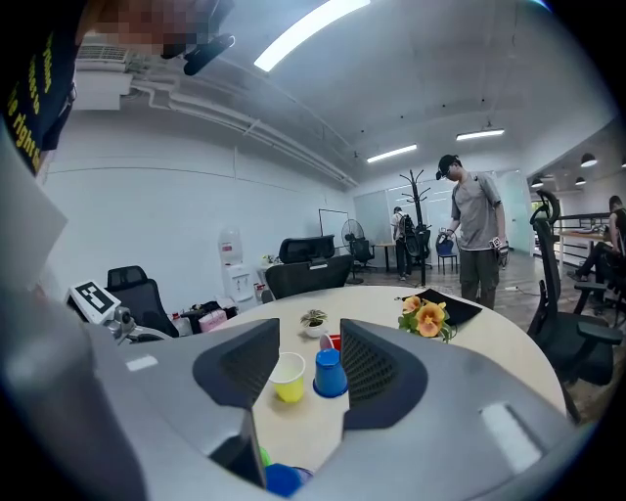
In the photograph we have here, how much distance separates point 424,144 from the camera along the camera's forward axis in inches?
120.69

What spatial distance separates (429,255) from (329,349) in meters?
4.459

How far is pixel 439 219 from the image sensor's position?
3127 mm

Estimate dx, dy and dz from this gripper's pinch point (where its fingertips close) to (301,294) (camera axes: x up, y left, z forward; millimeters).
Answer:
(-216, 51, 712)

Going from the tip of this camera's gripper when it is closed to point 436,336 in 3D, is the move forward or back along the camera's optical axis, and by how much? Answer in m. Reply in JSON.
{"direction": "forward", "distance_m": 0.107}

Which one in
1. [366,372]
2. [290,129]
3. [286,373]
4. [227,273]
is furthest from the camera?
[290,129]

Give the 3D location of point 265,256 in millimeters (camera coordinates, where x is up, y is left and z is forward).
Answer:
(-147, 697, 2161)

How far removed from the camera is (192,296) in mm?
1407

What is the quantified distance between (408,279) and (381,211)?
2280 millimetres

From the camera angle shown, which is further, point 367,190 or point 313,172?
point 367,190

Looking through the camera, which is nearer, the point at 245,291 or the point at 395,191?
the point at 245,291

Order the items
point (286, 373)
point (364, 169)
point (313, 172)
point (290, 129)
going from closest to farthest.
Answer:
point (286, 373) < point (290, 129) < point (313, 172) < point (364, 169)

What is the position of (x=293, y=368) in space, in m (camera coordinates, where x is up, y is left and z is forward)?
(-0.235, 0.035, 0.237)

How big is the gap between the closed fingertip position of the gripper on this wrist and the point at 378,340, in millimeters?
59

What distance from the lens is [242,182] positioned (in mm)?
2072

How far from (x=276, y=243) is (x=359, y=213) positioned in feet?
10.756

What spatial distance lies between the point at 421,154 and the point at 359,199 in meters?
2.345

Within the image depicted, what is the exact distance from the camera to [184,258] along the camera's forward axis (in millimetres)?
1404

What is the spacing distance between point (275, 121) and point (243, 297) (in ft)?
10.131

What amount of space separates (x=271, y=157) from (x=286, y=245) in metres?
2.559

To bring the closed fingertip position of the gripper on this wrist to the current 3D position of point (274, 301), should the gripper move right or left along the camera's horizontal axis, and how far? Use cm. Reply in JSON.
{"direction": "left", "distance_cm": 19.0}

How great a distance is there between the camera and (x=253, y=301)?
1.793 m

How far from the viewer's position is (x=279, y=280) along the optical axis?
2.450ft

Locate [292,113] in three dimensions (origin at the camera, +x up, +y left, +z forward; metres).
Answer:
(2.638, 0.373, 2.320)

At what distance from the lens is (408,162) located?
11.475 ft

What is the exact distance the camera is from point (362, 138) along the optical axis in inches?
129.99

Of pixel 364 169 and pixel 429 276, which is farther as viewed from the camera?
pixel 364 169
